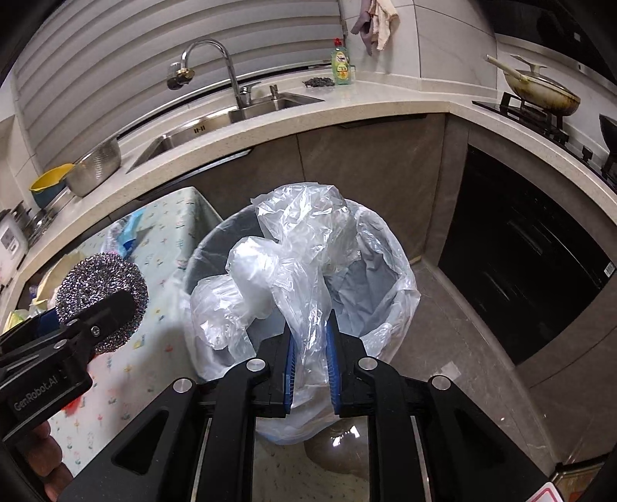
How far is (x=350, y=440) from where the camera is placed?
654mm

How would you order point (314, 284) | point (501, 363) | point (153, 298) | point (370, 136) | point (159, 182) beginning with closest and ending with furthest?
1. point (314, 284)
2. point (153, 298)
3. point (159, 182)
4. point (370, 136)
5. point (501, 363)

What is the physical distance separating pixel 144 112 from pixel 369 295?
112.1 cm

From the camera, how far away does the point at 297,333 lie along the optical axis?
0.347ft

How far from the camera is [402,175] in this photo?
2.230 feet

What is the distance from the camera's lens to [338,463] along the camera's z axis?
59.8 cm

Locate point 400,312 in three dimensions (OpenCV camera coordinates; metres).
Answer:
(0.082, 0.047, 0.201)

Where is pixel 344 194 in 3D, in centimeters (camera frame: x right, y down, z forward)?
(9.7, -18.3, 65.6)

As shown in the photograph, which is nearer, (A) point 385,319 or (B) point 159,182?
(A) point 385,319

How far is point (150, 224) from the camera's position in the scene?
362 millimetres

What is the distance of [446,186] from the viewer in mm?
733

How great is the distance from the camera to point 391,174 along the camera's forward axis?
2.183ft

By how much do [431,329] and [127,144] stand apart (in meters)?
1.52

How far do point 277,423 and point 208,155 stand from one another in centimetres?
48.9

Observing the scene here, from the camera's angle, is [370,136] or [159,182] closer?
[159,182]

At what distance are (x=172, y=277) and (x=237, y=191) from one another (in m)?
0.33

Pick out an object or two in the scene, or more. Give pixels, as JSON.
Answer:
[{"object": "crumpled clear plastic bag", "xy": [293, 251]}]

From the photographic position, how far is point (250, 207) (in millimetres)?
305
